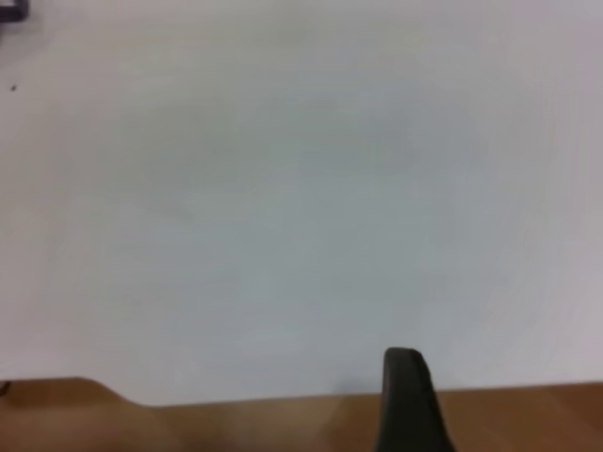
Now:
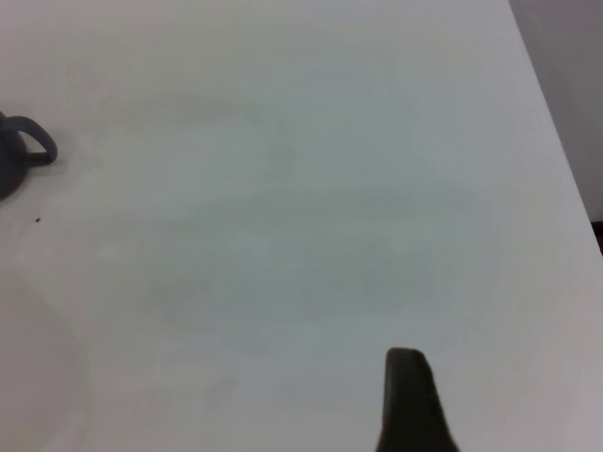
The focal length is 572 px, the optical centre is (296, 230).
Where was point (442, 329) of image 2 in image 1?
[462, 227]
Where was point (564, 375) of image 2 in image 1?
[586, 279]
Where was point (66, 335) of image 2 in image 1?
[62, 223]
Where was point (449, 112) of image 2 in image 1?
out of view
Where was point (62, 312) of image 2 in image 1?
[55, 197]
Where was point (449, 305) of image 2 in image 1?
[473, 202]
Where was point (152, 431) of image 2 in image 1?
[158, 324]
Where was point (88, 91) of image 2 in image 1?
out of view
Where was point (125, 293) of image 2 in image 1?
[122, 178]
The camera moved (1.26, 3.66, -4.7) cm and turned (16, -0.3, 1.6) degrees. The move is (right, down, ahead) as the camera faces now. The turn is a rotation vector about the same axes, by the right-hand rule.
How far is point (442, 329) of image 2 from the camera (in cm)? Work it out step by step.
In image 1: (462, 227)
Lens distortion: small
Corrected for the turn = (462, 227) rotated by (-16, 0.3, -1.6) degrees = (474, 386)
Parallax in y = 386 - 329 = 57 px
Pixels from centre = 386 - 230 = 156 px
Depth = (focal length * move down - pixels from centre * move ahead) / parallax = (572 * 3.66 - 156 * (-4.7)) / 57 = (2093.52 - (-733.2)) / 57 = 2826.72 / 57 = 49.6 cm
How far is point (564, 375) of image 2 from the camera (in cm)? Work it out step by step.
In image 1: (586, 279)
Lens distortion: small
Corrected for the turn = (586, 279) rotated by (-16, 0.3, -1.6) degrees = (612, 440)
Parallax in y = 440 - 375 = 65 px
Pixels from centre = 440 - 230 = 210 px
Depth = (focal length * move down - pixels from centre * move ahead) / parallax = (572 * 3.66 - 210 * (-4.7)) / 65 = (2093.52 - (-987)) / 65 = 3080.52 / 65 = 47.4 cm
